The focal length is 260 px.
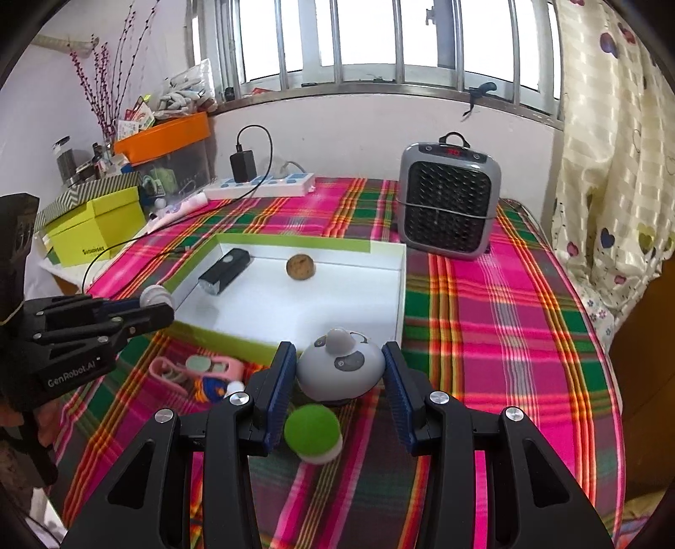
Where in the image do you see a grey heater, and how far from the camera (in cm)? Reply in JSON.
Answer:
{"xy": [449, 199], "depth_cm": 25.2}

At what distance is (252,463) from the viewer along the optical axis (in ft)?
0.461

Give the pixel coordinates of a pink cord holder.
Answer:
[198,368]

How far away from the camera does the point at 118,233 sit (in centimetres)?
39.2

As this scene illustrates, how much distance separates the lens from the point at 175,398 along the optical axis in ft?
0.580

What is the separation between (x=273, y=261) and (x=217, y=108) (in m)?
0.563

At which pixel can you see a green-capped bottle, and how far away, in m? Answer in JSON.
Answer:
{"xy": [313, 433], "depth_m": 0.134}

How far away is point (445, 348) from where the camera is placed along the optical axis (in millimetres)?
204

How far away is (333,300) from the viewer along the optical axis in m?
0.257

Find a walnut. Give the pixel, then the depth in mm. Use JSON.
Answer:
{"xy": [301, 266], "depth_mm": 271}

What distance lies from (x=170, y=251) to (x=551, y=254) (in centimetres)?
60.0

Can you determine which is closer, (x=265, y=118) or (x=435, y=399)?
(x=435, y=399)

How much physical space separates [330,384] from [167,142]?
635 millimetres

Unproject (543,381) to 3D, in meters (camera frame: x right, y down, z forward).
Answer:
(0.183, 0.086, 0.162)

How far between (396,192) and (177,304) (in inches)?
16.44

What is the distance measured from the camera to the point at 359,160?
57.3 cm

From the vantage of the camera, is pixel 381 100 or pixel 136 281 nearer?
pixel 136 281

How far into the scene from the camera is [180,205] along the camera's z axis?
0.455 metres

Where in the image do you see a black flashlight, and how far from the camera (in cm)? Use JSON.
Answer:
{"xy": [222, 268], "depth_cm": 27.5}

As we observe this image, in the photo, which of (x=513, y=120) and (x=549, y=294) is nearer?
(x=549, y=294)

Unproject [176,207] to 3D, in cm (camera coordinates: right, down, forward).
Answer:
(-33.2, -15.6, 45.0)

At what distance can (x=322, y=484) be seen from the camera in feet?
0.428

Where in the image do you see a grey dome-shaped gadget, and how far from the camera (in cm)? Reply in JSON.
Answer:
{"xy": [341, 365], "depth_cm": 10.5}
